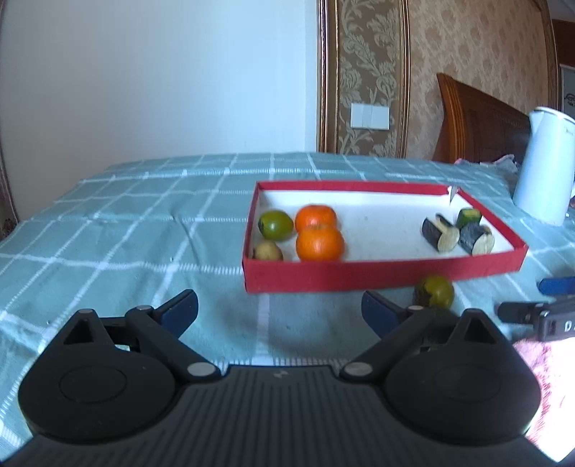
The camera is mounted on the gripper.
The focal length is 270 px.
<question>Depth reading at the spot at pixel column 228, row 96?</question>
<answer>~806 mm.</answer>
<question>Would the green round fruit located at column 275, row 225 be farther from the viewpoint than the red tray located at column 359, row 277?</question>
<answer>Yes.</answer>
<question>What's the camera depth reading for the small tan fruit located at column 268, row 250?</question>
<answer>~222 mm.</answer>
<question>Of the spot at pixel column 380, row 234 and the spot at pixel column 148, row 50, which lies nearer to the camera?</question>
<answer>The spot at pixel column 380, row 234.</answer>
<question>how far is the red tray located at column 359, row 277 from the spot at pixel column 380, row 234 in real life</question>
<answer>~113 mm.</answer>
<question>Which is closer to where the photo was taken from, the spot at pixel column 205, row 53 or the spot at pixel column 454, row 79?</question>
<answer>The spot at pixel column 205, row 53.</answer>
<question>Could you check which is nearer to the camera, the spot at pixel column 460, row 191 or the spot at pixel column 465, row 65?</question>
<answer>The spot at pixel column 460, row 191.</answer>
